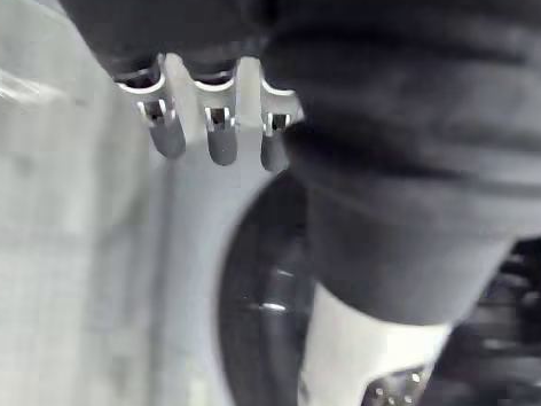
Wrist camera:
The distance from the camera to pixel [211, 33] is 7.3 cm.
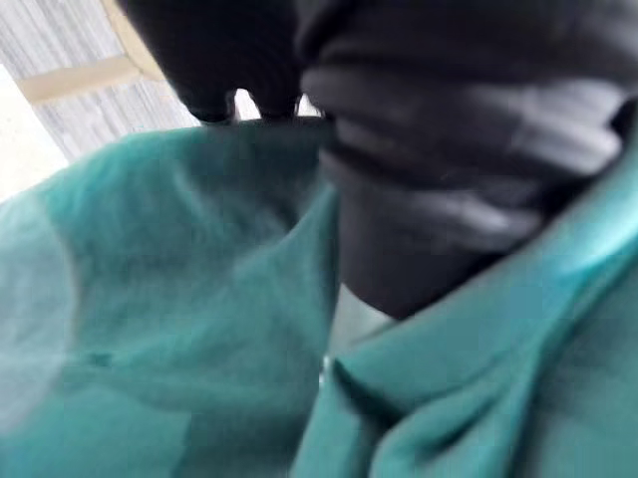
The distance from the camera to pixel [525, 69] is 4.8 cm.
